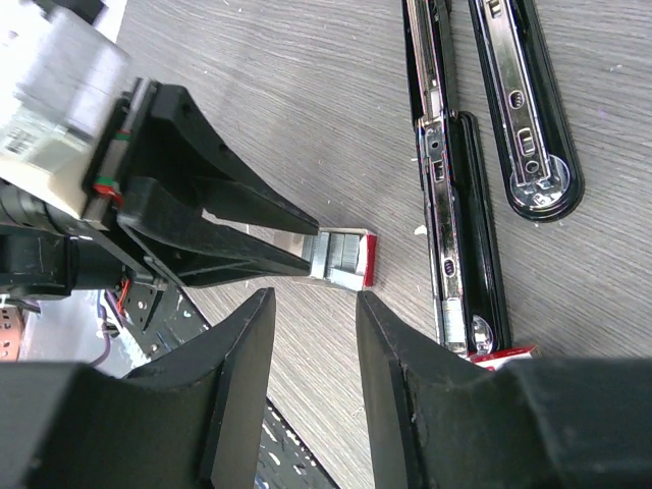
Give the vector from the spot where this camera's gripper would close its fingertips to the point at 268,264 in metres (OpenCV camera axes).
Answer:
(-0.029, -0.009, 0.087)

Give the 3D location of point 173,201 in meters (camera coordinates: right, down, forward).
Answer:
(-0.068, -0.022, 0.185)

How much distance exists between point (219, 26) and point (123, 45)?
0.244 meters

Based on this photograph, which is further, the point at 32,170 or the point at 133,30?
the point at 133,30

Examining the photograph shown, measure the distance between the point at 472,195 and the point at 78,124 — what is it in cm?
19.5

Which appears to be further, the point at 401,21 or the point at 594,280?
the point at 401,21

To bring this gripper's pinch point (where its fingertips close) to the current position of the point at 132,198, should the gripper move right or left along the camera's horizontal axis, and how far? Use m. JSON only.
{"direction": "left", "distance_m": 0.077}

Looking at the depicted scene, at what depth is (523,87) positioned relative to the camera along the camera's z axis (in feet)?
0.657

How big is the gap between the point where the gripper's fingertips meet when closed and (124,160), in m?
0.102

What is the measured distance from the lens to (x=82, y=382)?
0.117ft

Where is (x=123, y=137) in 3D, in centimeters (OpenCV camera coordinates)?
(-8.6, -4.9, 17.4)

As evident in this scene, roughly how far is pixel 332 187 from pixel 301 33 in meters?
0.146

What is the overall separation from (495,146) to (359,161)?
97 millimetres

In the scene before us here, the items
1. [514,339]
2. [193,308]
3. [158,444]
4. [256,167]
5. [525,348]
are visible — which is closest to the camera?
[158,444]

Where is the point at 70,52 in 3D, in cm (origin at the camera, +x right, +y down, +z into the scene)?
(-7.7, -6.1, 12.2)

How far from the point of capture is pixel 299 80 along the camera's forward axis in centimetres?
34.3

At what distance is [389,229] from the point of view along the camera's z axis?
0.277m

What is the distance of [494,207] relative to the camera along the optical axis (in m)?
0.233

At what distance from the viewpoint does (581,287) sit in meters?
0.203

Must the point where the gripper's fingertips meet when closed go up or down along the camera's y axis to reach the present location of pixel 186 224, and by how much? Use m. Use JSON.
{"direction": "up", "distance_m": 0.030}

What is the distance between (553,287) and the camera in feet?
0.692

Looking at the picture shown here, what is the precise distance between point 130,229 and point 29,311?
0.779m

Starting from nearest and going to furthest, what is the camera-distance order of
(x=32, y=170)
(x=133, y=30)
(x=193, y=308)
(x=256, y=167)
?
1. (x=32, y=170)
2. (x=256, y=167)
3. (x=193, y=308)
4. (x=133, y=30)

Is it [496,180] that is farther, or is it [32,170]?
[496,180]

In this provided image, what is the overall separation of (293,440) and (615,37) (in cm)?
33.5

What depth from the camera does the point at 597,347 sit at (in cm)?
19.7

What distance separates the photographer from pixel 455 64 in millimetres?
253
